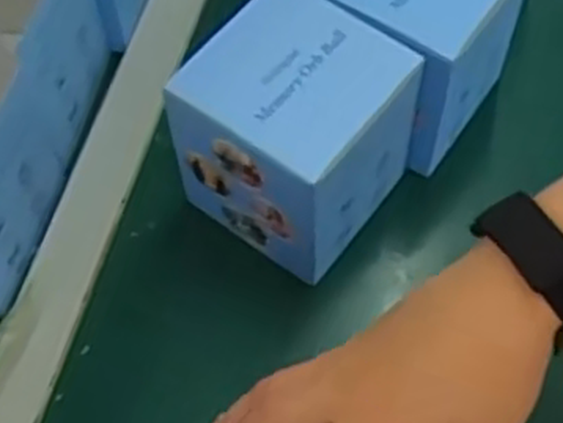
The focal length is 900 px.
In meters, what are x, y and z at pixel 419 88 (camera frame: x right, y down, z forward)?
(0.078, -0.070, 0.511)

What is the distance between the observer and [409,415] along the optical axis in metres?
0.342

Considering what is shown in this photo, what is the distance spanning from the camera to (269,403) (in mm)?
362

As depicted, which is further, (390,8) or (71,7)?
(71,7)

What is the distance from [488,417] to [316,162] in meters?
0.169

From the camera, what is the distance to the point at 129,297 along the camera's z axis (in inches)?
23.34

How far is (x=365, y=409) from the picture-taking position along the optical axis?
344 mm

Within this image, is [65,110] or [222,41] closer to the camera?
[222,41]

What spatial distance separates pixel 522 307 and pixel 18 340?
0.308 metres

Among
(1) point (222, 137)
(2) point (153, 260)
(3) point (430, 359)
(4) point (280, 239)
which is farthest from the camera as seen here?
(2) point (153, 260)

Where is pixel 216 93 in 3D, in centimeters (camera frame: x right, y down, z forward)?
(-3.4, -6.2, 48.0)

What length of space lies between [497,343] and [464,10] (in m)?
0.236

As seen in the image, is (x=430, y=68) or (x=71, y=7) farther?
(x=71, y=7)

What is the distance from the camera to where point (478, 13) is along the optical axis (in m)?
0.506

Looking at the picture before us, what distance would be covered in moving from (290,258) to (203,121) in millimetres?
112

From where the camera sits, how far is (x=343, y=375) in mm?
351

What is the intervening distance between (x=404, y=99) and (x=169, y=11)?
253 millimetres

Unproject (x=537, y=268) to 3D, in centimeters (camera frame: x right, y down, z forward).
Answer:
(9.5, 2.1, 33.1)

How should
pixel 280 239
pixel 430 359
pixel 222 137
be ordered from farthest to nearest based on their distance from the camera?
pixel 280 239, pixel 222 137, pixel 430 359

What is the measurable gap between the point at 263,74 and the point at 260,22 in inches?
1.44

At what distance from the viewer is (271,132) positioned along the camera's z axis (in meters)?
0.470

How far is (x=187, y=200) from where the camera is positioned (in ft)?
1.936

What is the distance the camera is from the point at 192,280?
2.004ft
